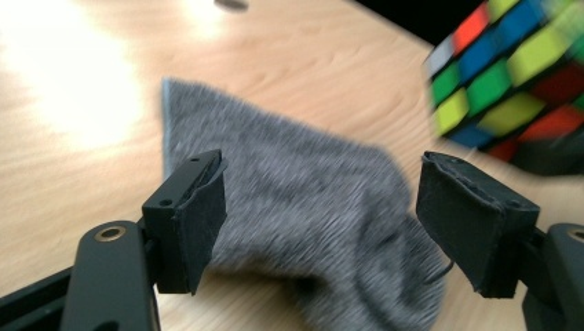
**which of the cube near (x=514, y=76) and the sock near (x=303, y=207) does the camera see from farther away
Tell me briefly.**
The sock is more distant.

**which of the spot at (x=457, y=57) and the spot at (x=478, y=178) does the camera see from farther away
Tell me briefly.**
The spot at (x=457, y=57) is more distant.

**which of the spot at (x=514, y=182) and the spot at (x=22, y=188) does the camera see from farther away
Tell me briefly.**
The spot at (x=514, y=182) is more distant.

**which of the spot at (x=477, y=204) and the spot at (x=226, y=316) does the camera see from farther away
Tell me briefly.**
The spot at (x=226, y=316) is more distant.

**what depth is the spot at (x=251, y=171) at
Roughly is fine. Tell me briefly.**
195mm, roughly.

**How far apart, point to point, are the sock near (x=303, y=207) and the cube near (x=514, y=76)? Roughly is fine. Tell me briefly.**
The distance is about 117mm.

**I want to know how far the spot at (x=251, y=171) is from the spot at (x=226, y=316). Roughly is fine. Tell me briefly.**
I get 85mm.

